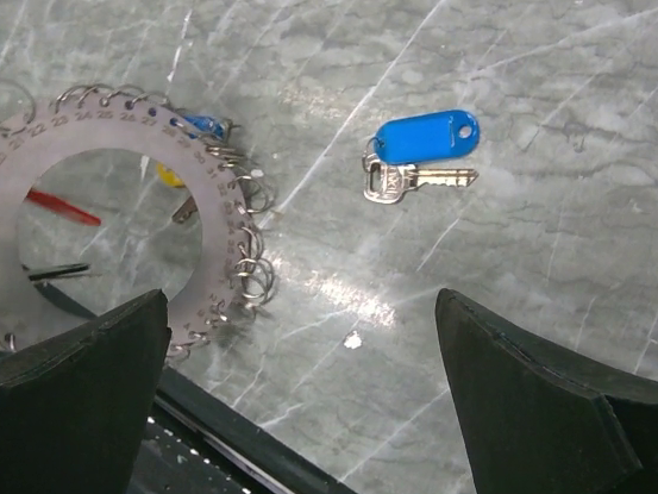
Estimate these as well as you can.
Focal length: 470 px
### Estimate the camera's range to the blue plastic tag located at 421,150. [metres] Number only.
0.219

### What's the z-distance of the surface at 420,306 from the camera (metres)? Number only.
0.226

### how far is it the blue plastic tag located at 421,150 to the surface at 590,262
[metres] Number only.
0.087

